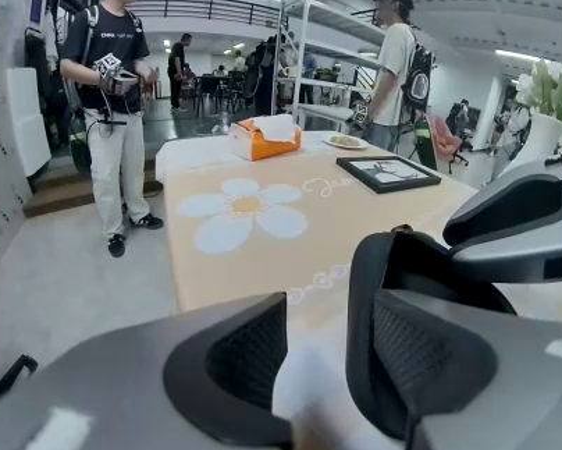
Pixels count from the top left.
<question>I'm wondering how far pixel column 328, row 248 is from the bench at column 238, row 258.</question>
<answer>9.9 centimeters</answer>
<question>Which of these is closer to the viewer: pixel column 448, row 287 or the bench at column 238, row 258?</question>
<answer>pixel column 448, row 287</answer>
<question>Is the gap between the camera and pixel column 328, row 248 smaller than 50 centimeters?</question>
<answer>yes</answer>
